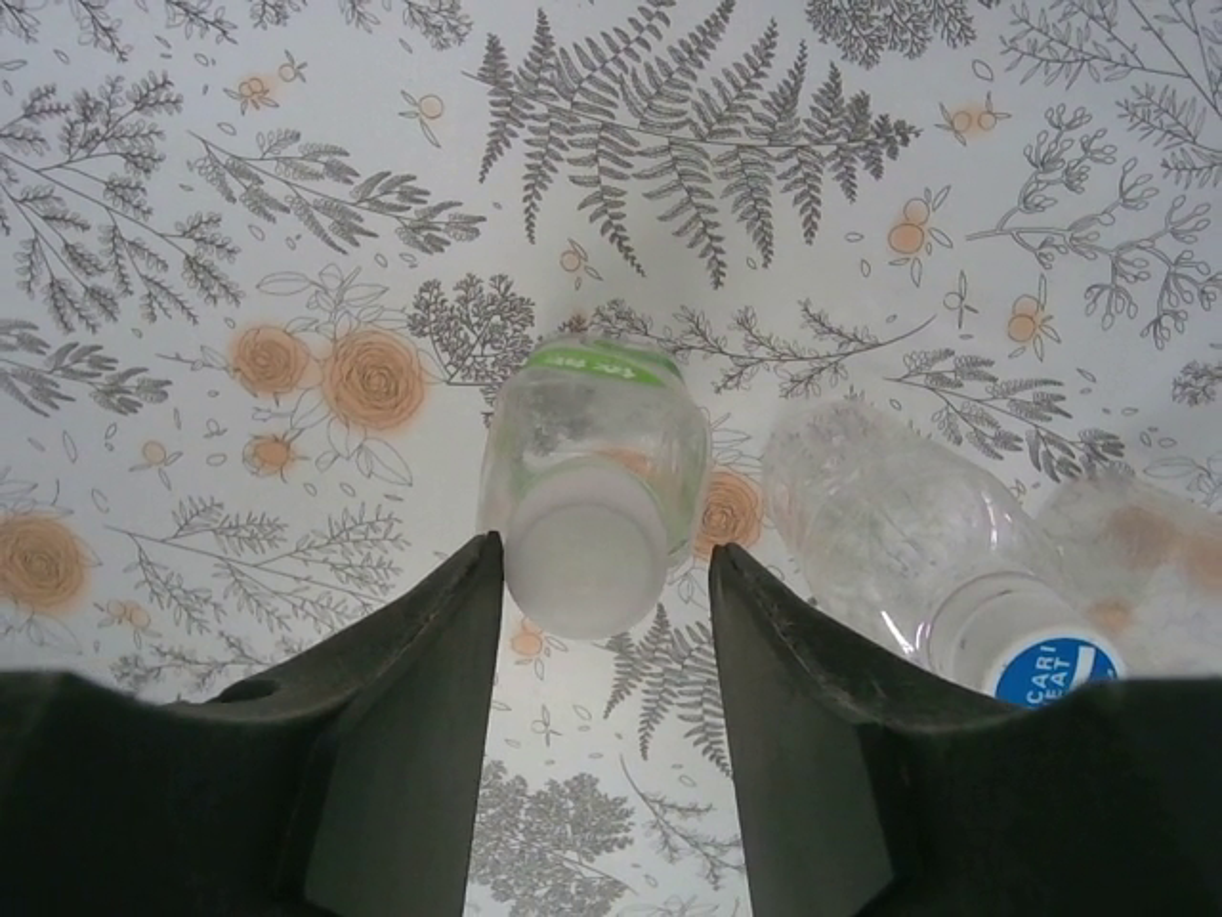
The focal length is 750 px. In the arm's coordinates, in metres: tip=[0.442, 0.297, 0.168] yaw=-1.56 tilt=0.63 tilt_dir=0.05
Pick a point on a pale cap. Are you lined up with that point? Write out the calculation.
Pale cap: pixel (589, 558)
Where the gripper would land if lowered vertically: (605, 552)
Offset right in the image ≈ -0.002 m
Offset up in the image ≈ 0.002 m
Image right, in the arm's axes = (cos(yaw), sin(yaw)) = (cos(-1.56), sin(-1.56)) = (0.011, -1.000)
Image up, in the arm's axes = (-sin(yaw), cos(yaw)) = (1.000, 0.011)
Move = offset right * image right + offset up * image up = -0.002 * (0.011, -1.000) + 0.002 * (1.000, 0.011) = (0.002, 0.002) m
Goal = tip + move = (0.442, 0.297) + (0.002, 0.002) = (0.444, 0.299) m
Distance to move = sqrt(0.002^2 + 0.002^2) = 0.003 m
Lined up (within 0.02 m)? 0.003 < 0.02, so yes
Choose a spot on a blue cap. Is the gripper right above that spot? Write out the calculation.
Blue cap: pixel (1056, 667)
Where the gripper would land if lowered vertically: (605, 552)
Offset right in the image ≈ 0.089 m
Offset up in the image ≈ -0.021 m
Image right, in the arm's axes = (cos(yaw), sin(yaw)) = (cos(-1.56), sin(-1.56)) = (0.011, -1.000)
Image up, in the arm's axes = (-sin(yaw), cos(yaw)) = (1.000, 0.011)
Move = offset right * image right + offset up * image up = 0.089 * (0.011, -1.000) + (-0.021) * (1.000, 0.011) = (-0.020, -0.089) m
Goal = tip + move = (0.442, 0.297) + (-0.020, -0.089) = (0.422, 0.208) m
Distance to move = sqrt((-0.020)^2 + (-0.089)^2) = 0.091 m
Lined up (within 0.02 m)? 0.091 >= 0.02, so no
